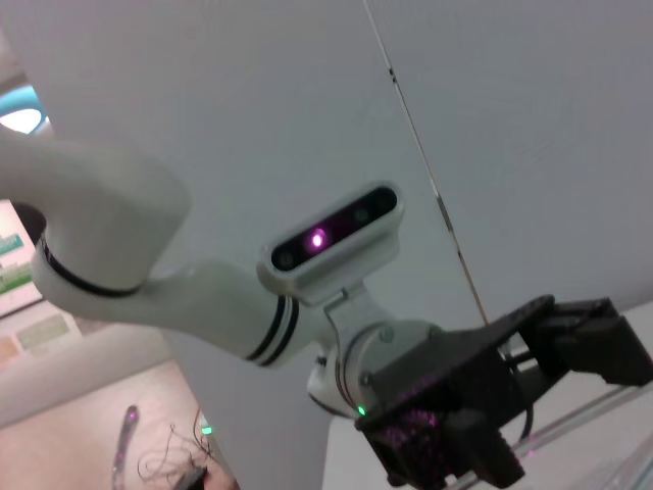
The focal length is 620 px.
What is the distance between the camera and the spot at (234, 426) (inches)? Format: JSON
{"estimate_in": 29.1}
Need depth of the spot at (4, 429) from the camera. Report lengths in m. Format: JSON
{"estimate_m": 2.413}
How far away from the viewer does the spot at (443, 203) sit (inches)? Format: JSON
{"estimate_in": 27.8}
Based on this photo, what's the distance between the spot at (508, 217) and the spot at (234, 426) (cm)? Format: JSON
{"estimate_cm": 40.5}
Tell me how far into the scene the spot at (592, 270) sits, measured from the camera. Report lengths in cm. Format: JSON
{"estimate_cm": 73.4}
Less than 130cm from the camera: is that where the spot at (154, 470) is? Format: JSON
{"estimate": false}
